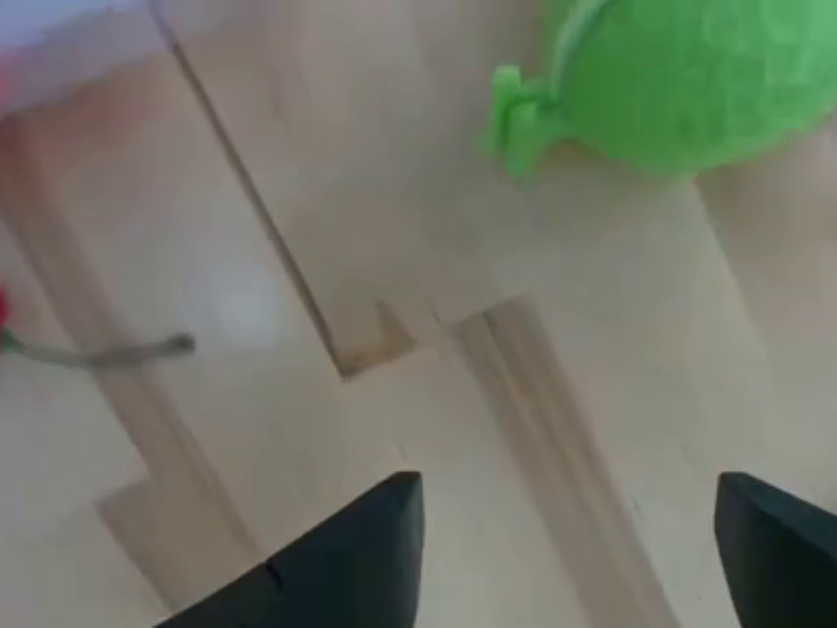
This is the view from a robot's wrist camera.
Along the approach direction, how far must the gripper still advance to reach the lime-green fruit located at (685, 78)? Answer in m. 0.028
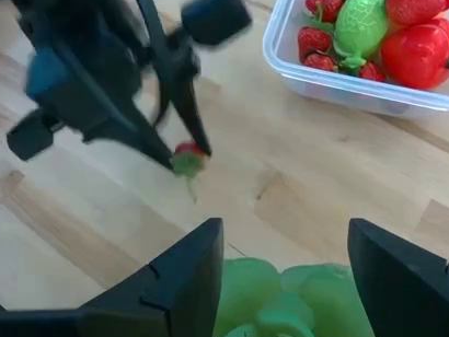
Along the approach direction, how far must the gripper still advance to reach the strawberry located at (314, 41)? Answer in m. 0.245
